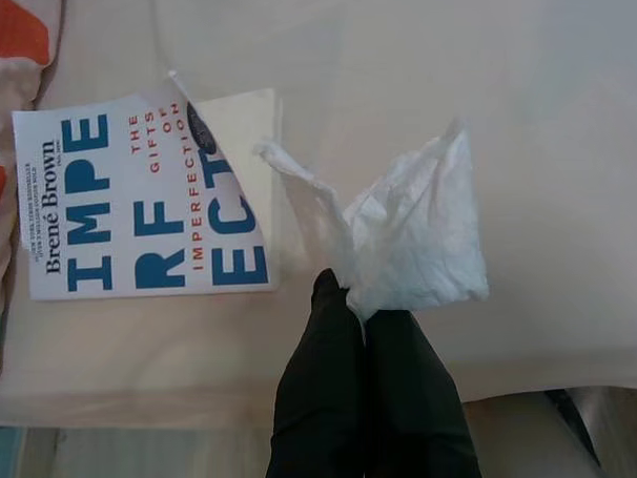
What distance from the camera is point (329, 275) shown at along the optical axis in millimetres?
86

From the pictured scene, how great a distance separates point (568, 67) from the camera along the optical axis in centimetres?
24.6

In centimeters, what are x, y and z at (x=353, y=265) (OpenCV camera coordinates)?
(0.7, 0.5, 8.0)

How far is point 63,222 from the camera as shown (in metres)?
0.309

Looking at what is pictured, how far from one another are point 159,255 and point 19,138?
14.5 centimetres

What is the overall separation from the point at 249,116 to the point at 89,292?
16.6cm

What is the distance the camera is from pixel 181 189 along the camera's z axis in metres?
0.285

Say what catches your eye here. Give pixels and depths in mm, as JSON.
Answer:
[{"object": "crumpled white tissue", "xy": [409, 241], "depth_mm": 76}]

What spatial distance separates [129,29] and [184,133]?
14.7 centimetres

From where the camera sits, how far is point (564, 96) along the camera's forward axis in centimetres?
24.3

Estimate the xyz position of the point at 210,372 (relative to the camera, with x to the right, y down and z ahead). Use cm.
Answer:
(-6.9, 8.5, 27.4)

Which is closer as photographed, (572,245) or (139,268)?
(572,245)

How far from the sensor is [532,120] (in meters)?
0.245

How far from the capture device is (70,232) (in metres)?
0.307

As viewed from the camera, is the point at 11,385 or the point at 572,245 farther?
the point at 11,385

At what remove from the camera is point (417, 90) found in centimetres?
26.9

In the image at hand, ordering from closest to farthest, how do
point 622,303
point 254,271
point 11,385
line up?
point 622,303 < point 254,271 < point 11,385

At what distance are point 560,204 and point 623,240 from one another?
0.115 feet
